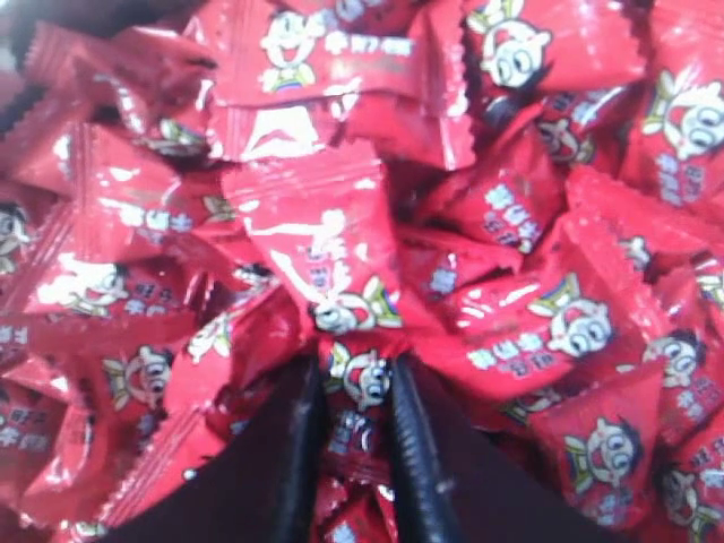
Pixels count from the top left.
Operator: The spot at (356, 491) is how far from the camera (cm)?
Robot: approx. 11.8 cm
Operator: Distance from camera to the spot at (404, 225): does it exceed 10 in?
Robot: no
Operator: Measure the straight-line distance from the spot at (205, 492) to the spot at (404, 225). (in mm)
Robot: approx. 61 mm
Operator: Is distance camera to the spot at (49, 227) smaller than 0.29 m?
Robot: yes
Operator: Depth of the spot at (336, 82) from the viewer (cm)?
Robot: approx. 9.2 cm
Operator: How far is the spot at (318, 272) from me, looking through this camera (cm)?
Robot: approx. 9.1 cm
